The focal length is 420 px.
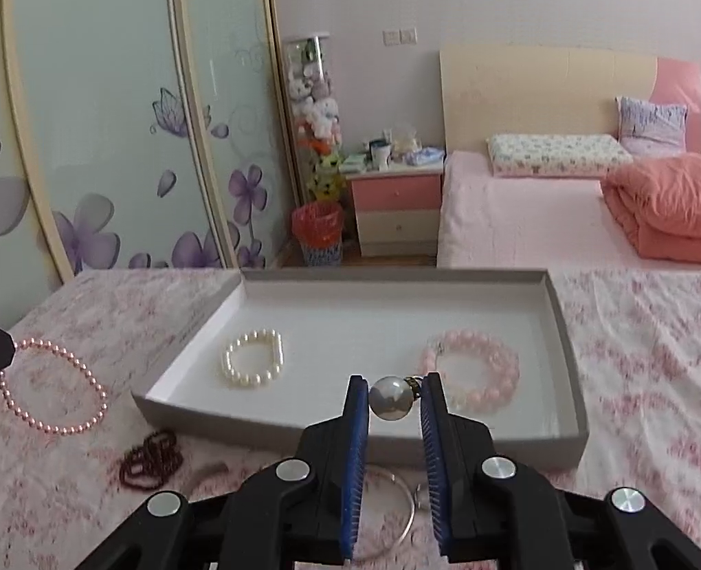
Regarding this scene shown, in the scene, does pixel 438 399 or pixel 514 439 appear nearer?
pixel 438 399

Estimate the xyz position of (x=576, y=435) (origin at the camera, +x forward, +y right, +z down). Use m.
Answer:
(0.204, 0.126, 0.086)

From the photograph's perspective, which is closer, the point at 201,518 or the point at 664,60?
the point at 201,518

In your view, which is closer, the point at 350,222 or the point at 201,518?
the point at 201,518

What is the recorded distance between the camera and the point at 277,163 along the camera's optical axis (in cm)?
222.2

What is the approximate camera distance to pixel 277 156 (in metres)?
2.22

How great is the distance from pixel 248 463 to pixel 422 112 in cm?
215.3

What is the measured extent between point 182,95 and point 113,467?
4.982 feet

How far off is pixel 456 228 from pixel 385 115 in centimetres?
113.1

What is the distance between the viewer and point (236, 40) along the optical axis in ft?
5.61

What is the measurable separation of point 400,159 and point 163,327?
1.78 metres

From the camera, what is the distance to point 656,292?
1.180 ft

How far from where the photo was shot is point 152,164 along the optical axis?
4.342 ft

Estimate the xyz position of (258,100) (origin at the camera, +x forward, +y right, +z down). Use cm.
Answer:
(196.0, -48.1, -92.1)

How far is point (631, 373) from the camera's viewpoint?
0.28 meters

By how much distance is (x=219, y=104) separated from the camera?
164.8cm

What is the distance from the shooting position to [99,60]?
1.01 metres
